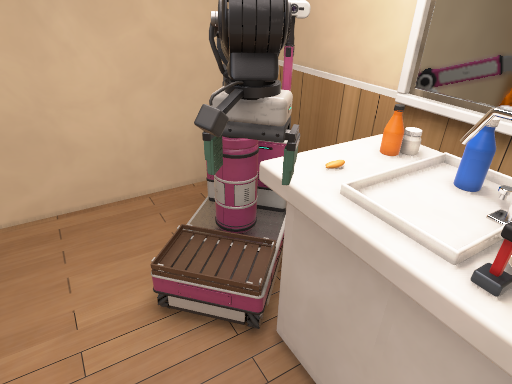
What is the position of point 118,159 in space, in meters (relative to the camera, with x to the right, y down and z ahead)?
(-0.977, -0.231, 2.443)

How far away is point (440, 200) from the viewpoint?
987 millimetres

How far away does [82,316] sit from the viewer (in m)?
1.65

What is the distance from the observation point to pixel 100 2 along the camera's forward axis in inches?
78.35

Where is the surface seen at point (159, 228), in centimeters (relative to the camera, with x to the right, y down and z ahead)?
(-64.3, 24.3, 229.0)

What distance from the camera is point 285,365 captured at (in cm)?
145.7

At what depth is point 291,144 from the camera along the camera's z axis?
42.7 cm

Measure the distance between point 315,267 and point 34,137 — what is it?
1.92 m

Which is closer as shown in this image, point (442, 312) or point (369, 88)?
point (442, 312)

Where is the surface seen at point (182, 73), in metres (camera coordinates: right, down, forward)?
(-0.516, -0.831, 2.412)

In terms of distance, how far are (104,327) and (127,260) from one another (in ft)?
1.54

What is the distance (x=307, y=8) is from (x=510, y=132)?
3.134 ft

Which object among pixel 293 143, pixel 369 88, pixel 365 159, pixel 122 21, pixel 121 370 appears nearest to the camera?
pixel 293 143

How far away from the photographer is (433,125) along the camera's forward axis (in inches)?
61.95

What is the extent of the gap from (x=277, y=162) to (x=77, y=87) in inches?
62.67

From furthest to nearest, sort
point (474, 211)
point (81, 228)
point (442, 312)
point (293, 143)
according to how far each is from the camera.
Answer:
point (81, 228) → point (474, 211) → point (442, 312) → point (293, 143)

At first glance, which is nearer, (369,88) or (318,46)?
(369,88)

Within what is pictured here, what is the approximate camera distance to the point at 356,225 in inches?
34.14

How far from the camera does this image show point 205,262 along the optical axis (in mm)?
1620

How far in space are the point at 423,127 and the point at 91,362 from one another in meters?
1.81

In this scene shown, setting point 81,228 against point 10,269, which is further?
point 81,228

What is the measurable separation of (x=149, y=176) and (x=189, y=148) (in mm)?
374

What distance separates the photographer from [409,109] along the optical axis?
1660 mm
